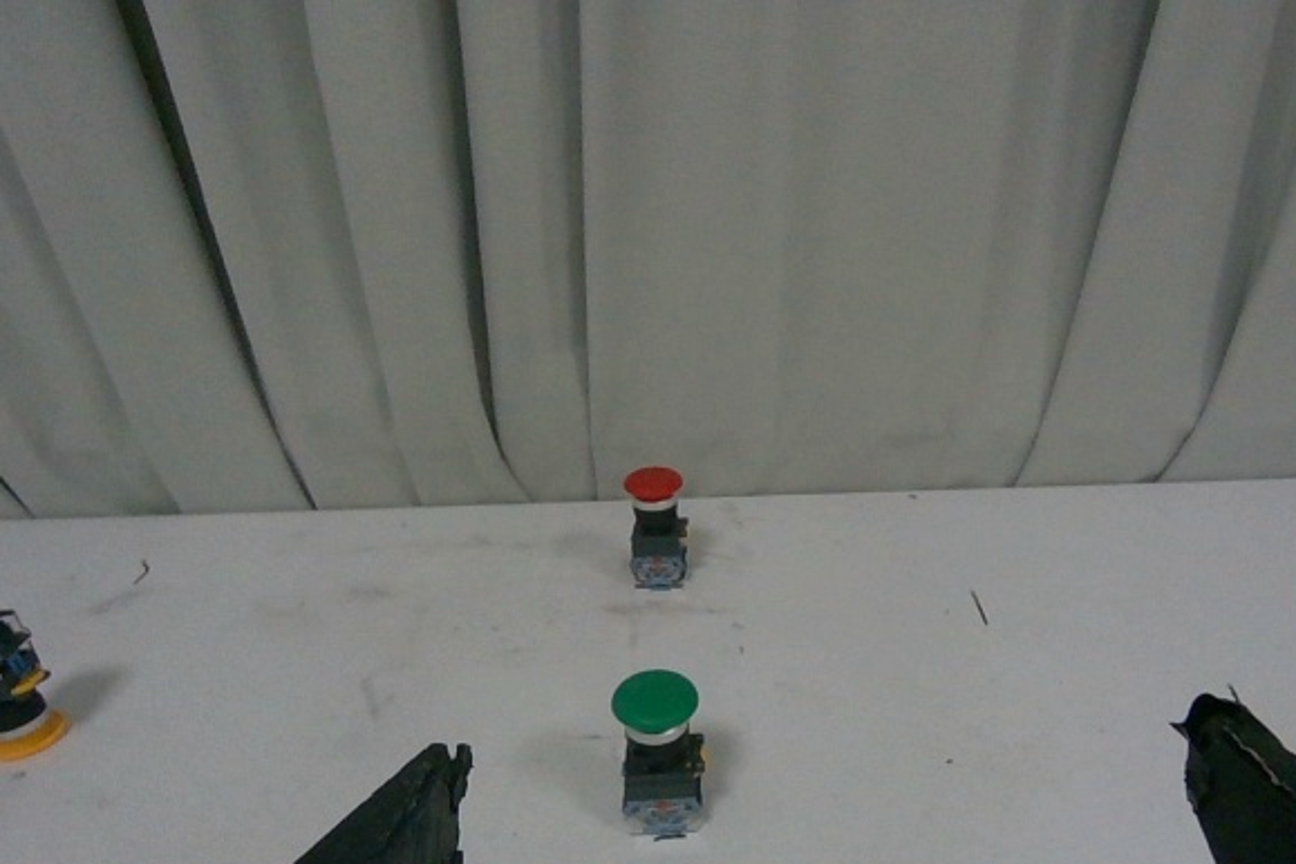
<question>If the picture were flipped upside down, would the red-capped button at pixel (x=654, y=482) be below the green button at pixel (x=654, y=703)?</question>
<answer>Yes.</answer>
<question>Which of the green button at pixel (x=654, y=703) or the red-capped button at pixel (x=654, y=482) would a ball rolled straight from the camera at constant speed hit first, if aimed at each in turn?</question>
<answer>The green button.</answer>
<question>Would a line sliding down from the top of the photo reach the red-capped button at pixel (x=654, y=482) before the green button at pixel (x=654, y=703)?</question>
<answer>Yes.</answer>
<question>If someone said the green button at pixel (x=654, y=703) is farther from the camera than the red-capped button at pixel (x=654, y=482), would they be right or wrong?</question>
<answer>Wrong.</answer>
